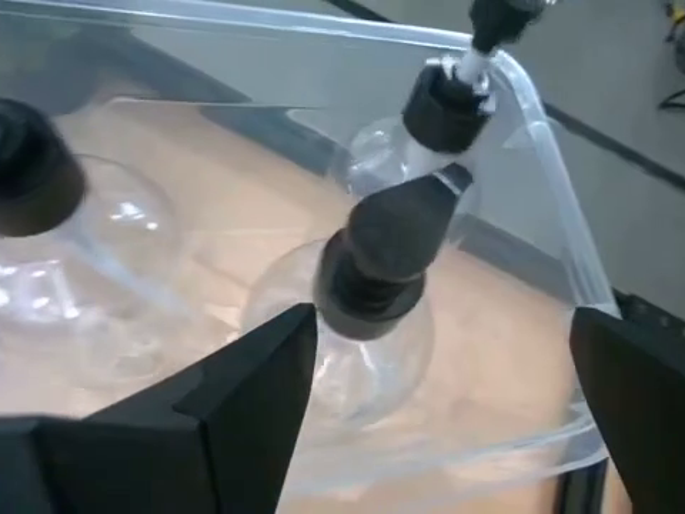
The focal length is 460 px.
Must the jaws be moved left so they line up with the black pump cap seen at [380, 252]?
yes
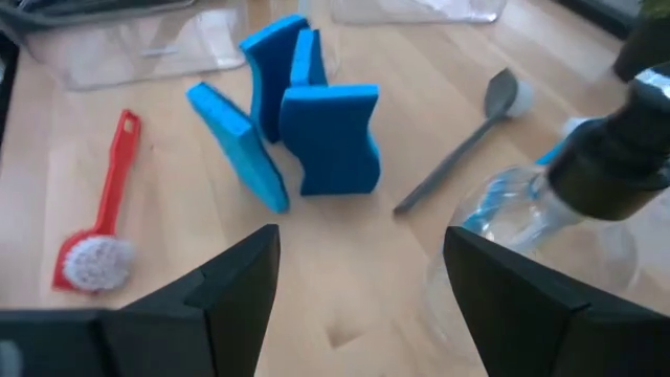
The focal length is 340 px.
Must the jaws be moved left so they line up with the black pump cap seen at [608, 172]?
no
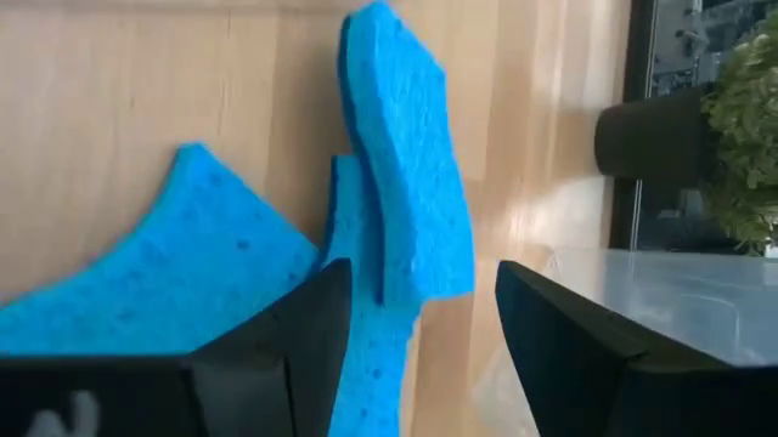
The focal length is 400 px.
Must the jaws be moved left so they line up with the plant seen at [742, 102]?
no
